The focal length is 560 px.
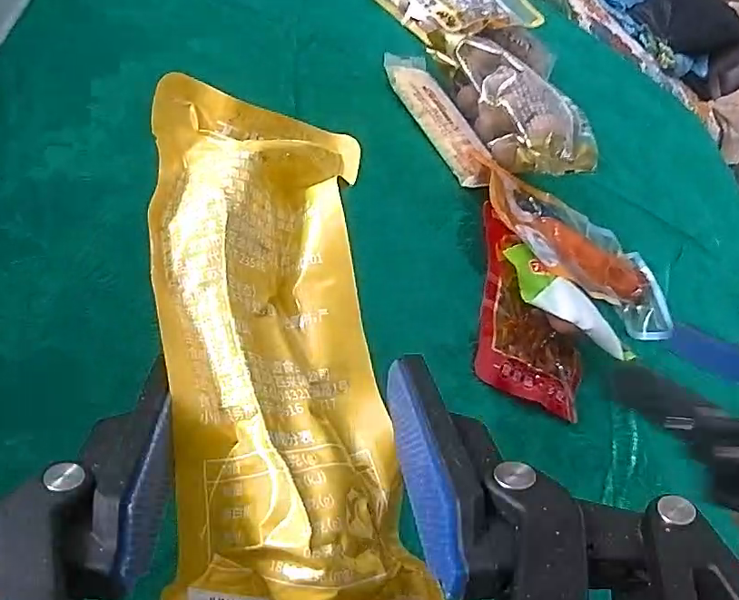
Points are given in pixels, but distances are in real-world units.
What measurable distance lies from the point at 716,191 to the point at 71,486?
0.777 metres

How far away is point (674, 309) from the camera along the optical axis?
410mm

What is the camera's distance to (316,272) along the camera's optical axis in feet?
0.436

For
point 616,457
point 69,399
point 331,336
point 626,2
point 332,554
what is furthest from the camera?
point 626,2

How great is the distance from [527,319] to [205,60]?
21.9 cm

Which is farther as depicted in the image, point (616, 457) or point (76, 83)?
point (616, 457)

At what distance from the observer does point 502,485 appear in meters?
0.082

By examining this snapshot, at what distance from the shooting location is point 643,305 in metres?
0.341

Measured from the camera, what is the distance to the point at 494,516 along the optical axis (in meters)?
0.080

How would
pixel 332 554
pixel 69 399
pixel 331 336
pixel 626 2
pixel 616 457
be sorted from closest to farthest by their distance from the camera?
pixel 332 554 < pixel 331 336 < pixel 69 399 < pixel 616 457 < pixel 626 2

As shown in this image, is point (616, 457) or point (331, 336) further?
point (616, 457)

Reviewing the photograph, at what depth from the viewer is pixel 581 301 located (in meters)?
0.274

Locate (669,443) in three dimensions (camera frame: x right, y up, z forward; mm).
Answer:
(200, -99, 324)

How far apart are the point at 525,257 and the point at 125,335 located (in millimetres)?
195

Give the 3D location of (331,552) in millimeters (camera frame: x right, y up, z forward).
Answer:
(-6, -48, 98)

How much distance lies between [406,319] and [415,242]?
4.7cm

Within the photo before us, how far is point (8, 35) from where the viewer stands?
0.679 feet

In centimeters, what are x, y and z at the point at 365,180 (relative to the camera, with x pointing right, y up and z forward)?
(-0.2, 6.1, 28.3)

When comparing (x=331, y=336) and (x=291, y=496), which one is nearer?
(x=291, y=496)

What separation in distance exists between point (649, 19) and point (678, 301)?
3.614 feet

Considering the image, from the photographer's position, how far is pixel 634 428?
307 mm

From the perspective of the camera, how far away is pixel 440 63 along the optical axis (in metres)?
0.348
